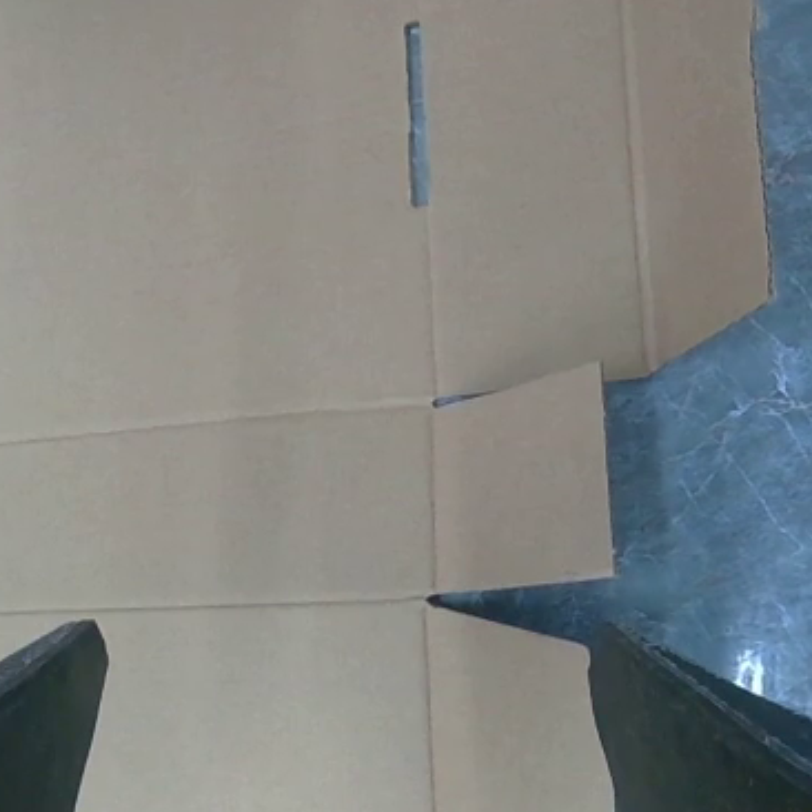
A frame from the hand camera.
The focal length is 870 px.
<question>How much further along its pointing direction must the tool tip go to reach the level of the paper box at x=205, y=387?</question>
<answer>13.7 cm</answer>
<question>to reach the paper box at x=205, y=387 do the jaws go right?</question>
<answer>nope</answer>
